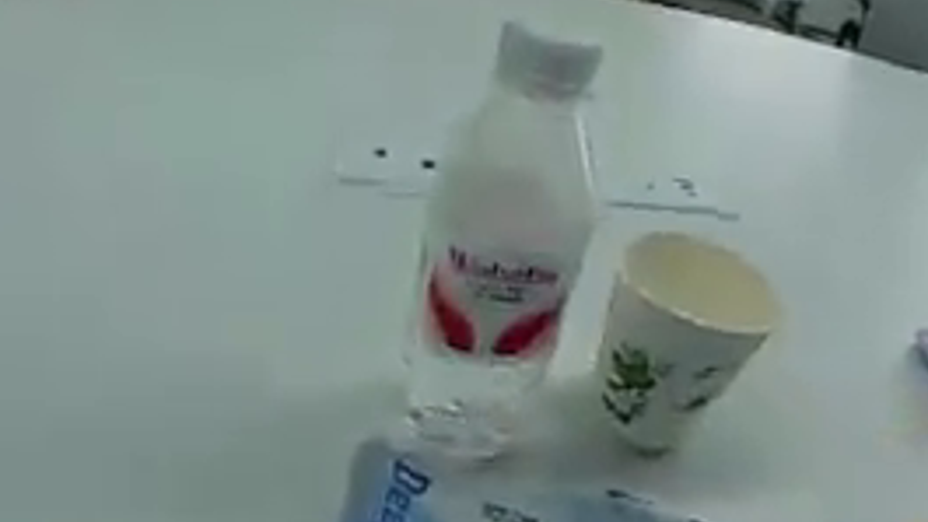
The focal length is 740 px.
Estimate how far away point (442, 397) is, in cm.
27.6
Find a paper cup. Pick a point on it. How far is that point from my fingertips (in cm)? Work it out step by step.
Where the fingertips would meet: pixel (502, 514), depth ≈ 12.4 cm
Paper cup: pixel (691, 306), depth ≈ 29.9 cm
Ahead = object depth − fingertip depth = 29.9 − 12.4 = 17.5 cm
Right of the fingertips ≈ 7.5 cm
Down from the fingertips ≈ -1.9 cm
Total distance = √(ahead² + right² + down²) = √(17.5² + 7.5² + (-1.9)²) = 19.1 cm
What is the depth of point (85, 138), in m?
0.43
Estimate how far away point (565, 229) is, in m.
0.24
